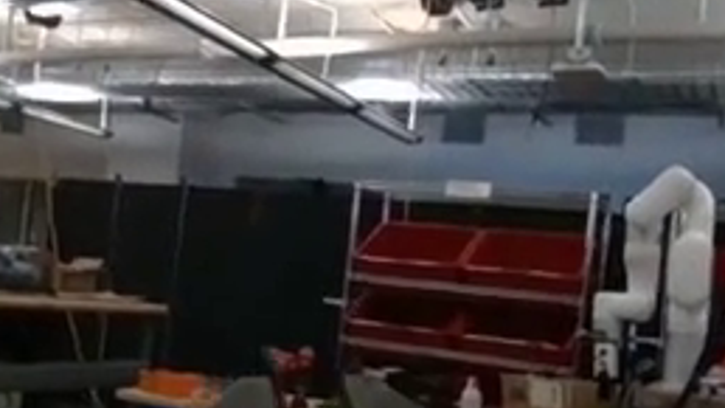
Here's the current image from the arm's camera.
Input: Along the viewing direction, how far away is the point at (414,218)?
Output: ~541 cm
Input: Along the viewing direction, how far away is the point at (554,54)?
Output: ~507 cm
Input: Along the viewing direction, how far away is the point at (467,187)?
Output: ~546 cm
Input: Along the viewing direction, how far away is the point at (23,139)?
Output: ~577 cm
